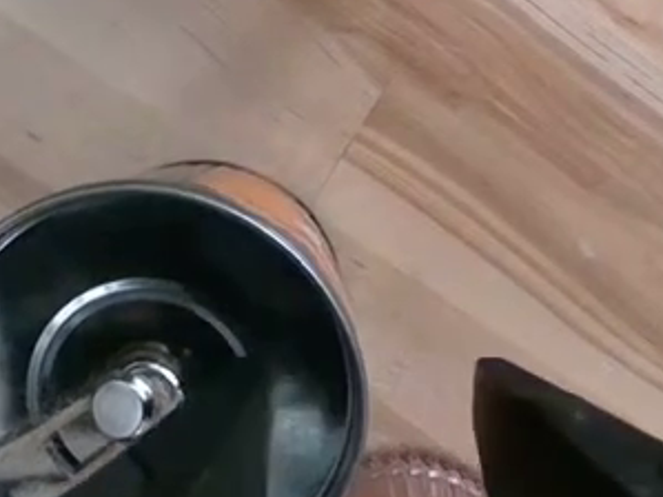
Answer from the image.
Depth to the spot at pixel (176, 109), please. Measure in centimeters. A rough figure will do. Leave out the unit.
20

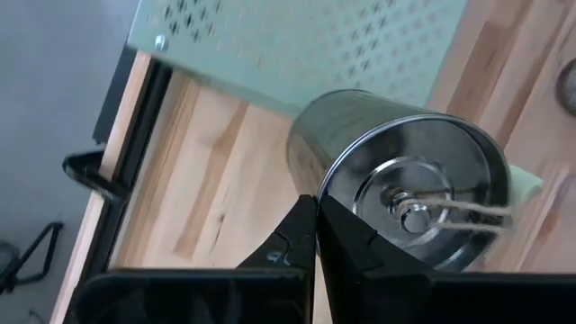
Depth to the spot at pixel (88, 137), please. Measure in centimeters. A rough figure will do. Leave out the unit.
111

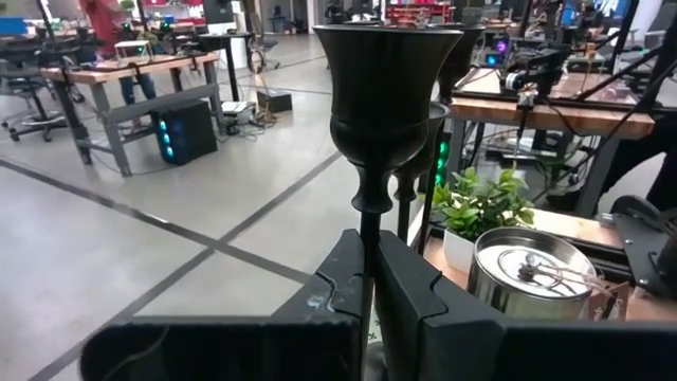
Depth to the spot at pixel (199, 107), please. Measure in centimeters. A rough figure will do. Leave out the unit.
301

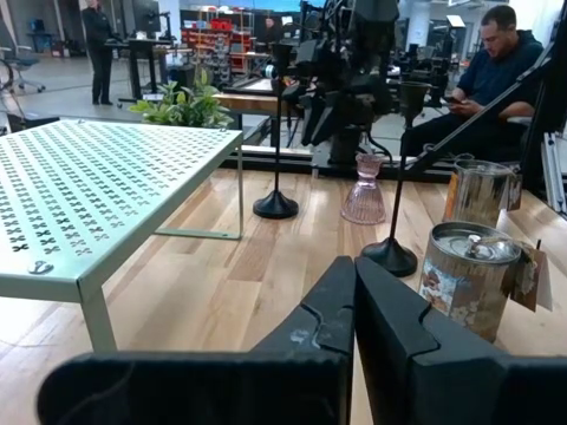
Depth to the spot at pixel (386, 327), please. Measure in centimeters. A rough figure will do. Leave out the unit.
7

